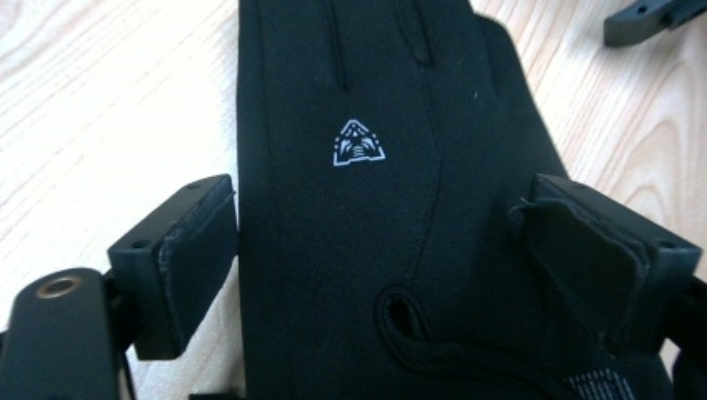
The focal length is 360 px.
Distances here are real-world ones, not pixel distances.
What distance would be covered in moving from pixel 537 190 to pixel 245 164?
84 millimetres

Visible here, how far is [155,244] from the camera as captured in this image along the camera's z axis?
0.07m

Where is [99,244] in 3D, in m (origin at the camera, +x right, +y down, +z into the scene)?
(-0.075, 0.013, 0.106)

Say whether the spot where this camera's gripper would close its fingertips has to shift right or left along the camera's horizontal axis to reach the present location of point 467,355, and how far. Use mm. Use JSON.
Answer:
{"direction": "right", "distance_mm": 20}

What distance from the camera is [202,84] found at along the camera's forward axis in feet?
0.43

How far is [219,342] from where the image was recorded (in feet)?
0.33

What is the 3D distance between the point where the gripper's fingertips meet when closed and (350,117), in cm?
3.2

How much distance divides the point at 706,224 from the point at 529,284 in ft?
0.31

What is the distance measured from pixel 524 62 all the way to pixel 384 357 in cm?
13.9

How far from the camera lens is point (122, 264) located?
0.06 m

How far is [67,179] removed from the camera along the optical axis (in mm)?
112

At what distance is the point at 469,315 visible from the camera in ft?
0.32

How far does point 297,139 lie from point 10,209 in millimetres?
87

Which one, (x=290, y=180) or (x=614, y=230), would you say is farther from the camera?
(x=290, y=180)

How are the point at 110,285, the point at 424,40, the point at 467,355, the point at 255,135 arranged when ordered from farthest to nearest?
the point at 424,40, the point at 255,135, the point at 467,355, the point at 110,285

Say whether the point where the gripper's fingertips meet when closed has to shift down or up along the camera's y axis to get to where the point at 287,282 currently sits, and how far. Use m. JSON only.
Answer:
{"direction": "down", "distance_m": 0.020}

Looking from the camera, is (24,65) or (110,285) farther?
(24,65)

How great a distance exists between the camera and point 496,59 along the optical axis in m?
0.15

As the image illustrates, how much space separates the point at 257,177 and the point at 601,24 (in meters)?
0.18

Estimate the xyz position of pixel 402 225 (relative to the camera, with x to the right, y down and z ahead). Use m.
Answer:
(0.014, 0.007, 0.104)

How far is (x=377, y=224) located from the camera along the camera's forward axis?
0.10 metres

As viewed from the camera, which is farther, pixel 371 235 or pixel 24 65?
pixel 24 65

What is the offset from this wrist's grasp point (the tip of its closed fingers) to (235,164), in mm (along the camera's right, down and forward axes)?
(-47, -13, 2)

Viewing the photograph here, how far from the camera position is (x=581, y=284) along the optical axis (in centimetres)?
7.9

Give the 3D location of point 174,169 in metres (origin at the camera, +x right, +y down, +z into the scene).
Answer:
(-0.059, -0.010, 0.118)

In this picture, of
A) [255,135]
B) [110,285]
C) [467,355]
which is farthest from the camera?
[255,135]

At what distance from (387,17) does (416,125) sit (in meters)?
0.05
